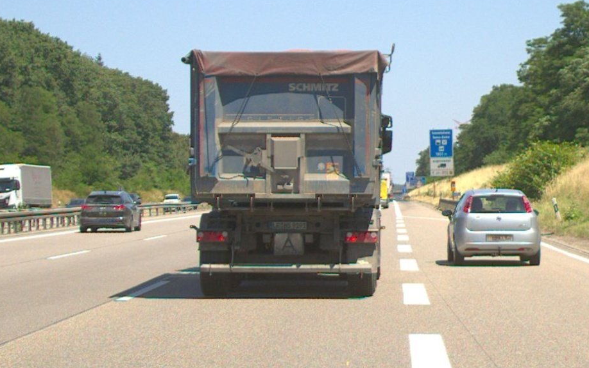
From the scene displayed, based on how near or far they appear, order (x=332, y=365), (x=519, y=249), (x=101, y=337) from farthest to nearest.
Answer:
(x=519, y=249) → (x=101, y=337) → (x=332, y=365)

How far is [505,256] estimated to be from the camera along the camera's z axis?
133 ft

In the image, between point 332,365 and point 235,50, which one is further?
point 235,50

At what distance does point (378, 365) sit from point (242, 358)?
1.39 meters

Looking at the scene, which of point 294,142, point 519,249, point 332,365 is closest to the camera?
point 332,365

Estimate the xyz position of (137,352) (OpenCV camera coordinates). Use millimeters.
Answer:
(-1449, 1549, 20349)

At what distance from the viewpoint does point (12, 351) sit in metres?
20.2

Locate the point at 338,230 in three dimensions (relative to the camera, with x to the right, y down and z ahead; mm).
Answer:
(577, 606, 28900)

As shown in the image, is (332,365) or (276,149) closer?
(332,365)

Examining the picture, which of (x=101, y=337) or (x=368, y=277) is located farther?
(x=368, y=277)

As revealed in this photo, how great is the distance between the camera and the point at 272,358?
19637 mm

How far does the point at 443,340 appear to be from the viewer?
72.2 feet

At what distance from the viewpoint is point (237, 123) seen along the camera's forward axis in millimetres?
28107

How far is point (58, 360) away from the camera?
63.9 ft

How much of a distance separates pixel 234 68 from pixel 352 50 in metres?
1.52

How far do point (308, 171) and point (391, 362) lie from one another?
9079mm

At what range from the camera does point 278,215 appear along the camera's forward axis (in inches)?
1137

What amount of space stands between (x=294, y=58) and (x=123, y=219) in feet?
152

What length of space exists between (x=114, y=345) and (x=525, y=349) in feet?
13.1

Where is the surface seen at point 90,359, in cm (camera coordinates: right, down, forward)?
(-180, 154, 1943)

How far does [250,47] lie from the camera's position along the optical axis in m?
28.1

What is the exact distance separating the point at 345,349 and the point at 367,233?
8.17m

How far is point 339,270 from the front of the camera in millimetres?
28347
